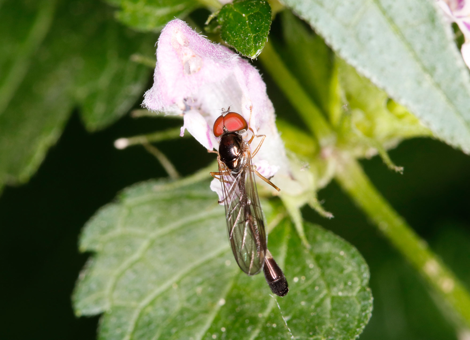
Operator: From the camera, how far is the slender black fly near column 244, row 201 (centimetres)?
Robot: about 3.3 cm
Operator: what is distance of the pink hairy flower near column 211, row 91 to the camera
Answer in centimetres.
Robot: about 3.2 cm
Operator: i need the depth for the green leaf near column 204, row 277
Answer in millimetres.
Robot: about 36 mm
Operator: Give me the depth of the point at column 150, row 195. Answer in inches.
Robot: about 1.5 in
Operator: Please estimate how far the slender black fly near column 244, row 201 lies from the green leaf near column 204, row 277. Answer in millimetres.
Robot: about 5 mm
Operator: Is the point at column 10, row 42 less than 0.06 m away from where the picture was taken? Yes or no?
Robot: yes
